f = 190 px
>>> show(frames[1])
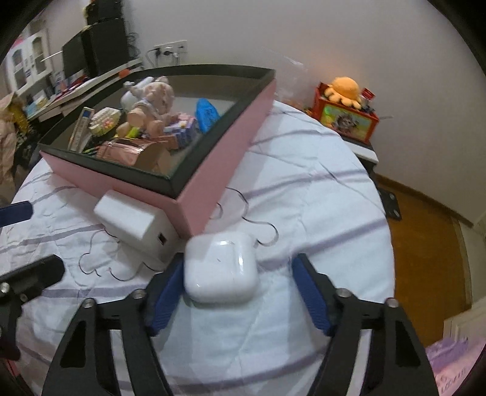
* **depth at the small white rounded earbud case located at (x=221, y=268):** 9.7 centimetres
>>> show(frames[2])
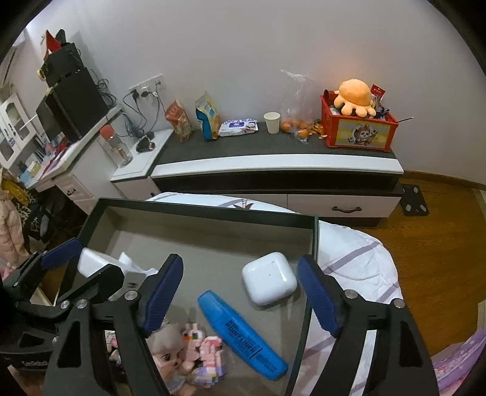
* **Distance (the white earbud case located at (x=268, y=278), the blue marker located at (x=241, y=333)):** 5.4 centimetres
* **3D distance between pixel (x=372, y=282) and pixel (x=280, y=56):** 86.8 centimetres
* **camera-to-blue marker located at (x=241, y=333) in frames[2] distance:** 13.2 centimetres
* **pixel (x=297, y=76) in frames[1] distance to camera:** 71.6 centimetres
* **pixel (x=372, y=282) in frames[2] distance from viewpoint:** 14.0 centimetres
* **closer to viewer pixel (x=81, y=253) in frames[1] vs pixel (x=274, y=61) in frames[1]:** pixel (x=81, y=253) in frames[1]
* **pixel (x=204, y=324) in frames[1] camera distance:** 9.2 centimetres
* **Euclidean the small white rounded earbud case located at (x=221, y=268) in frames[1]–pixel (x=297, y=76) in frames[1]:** 96.3 centimetres
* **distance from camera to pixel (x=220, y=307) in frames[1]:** 9.9 centimetres
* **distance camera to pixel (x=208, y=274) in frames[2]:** 18.5 centimetres
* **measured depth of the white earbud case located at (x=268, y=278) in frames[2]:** 15.1 centimetres
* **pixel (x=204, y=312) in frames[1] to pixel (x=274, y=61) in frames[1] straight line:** 109.5 centimetres
